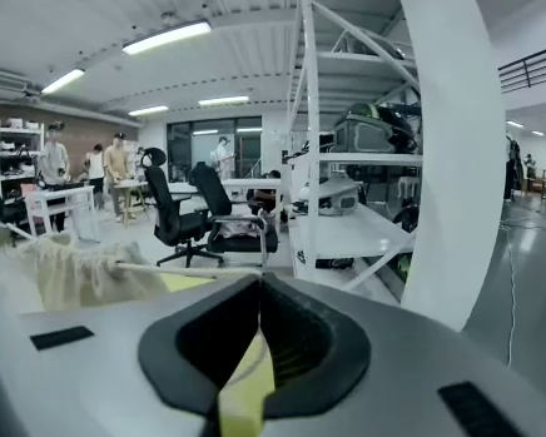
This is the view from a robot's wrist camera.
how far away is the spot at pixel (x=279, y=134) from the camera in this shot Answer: about 4.50 m
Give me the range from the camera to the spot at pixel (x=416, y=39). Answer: about 0.43 m
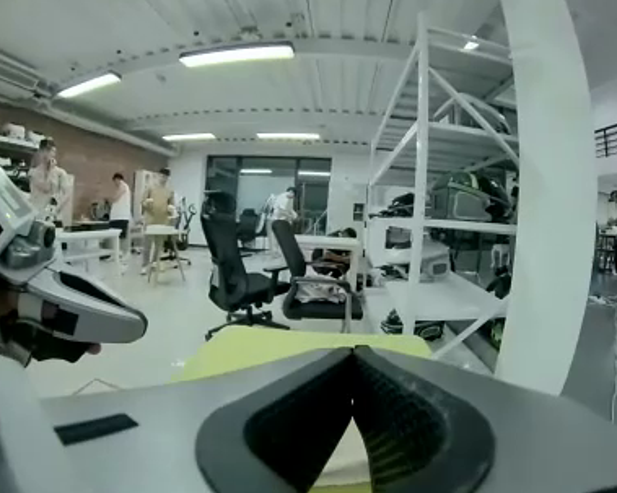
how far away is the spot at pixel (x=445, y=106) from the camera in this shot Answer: about 1.00 m
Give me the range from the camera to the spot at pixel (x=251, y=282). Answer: about 1.94 m
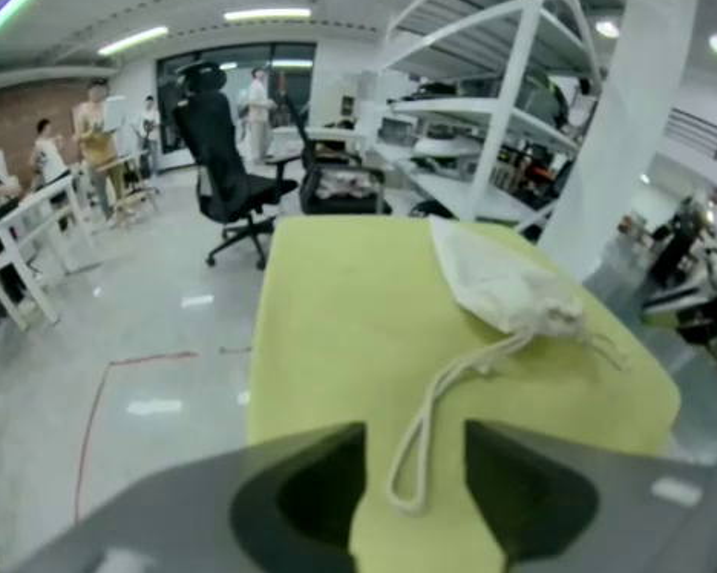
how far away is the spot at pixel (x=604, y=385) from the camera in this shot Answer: about 0.18 m
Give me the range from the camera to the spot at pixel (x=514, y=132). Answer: about 1.03 m
